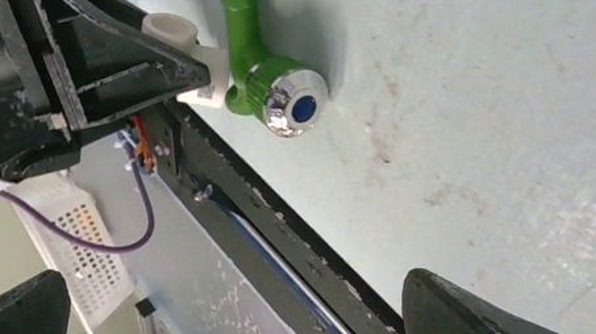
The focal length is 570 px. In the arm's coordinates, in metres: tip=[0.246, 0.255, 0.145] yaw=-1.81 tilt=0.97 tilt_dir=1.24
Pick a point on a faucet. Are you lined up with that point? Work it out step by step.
Faucet: pixel (249, 32)
Spot straight below the gripper: (551, 98)
Gap right in the image ≈ -0.161 m
Gap up in the image ≈ -0.040 m, ignoring height (the point only appears above the landing spot because of the viewpoint)
Image right, in the arm's axes = (cos(yaw), sin(yaw)) = (cos(-1.81), sin(-1.81)) = (-0.237, -0.972)
Image up, in the arm's axes = (-sin(yaw), cos(yaw)) = (0.972, -0.237)
Move = gap right · image right + gap up · image up = -0.161 · (-0.237, -0.972) + (-0.040) · (0.972, -0.237) = (-0.001, 0.166) m
Goal = tip + move = (0.246, 0.255) + (-0.001, 0.166) = (0.245, 0.421) m
Distance to move = √((-0.001)² + 0.166²) = 0.166 m
Lined up (within 0.02 m)? 0.166 ≥ 0.02, so no
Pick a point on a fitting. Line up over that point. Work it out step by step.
Fitting: pixel (180, 32)
Spot straight below the gripper: (551, 98)
Gap right in the image ≈ -0.209 m
Gap up in the image ≈ -0.056 m, ignoring height (the point only appears above the landing spot because of the viewpoint)
Image right, in the arm's axes = (cos(yaw), sin(yaw)) = (cos(-1.81), sin(-1.81)) = (-0.237, -0.972)
Image up, in the arm's axes = (-sin(yaw), cos(yaw)) = (0.972, -0.237)
Move = gap right · image right + gap up · image up = -0.209 · (-0.237, -0.972) + (-0.056) · (0.972, -0.237) = (-0.005, 0.216) m
Goal = tip + move = (0.246, 0.255) + (-0.005, 0.216) = (0.241, 0.471) m
Distance to move = √((-0.005)² + 0.216²) = 0.216 m
Lined up already (within 0.02 m)? 0.216 ≥ 0.02, so no
